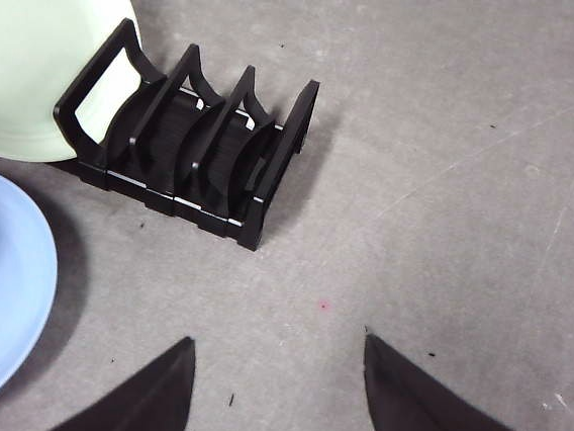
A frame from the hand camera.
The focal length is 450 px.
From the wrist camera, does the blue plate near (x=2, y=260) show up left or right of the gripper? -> left
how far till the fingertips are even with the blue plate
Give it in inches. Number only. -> 8.1
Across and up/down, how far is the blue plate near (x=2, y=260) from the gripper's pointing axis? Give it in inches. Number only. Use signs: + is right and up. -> -8.0, -2.5
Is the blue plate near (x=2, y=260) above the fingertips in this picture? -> yes
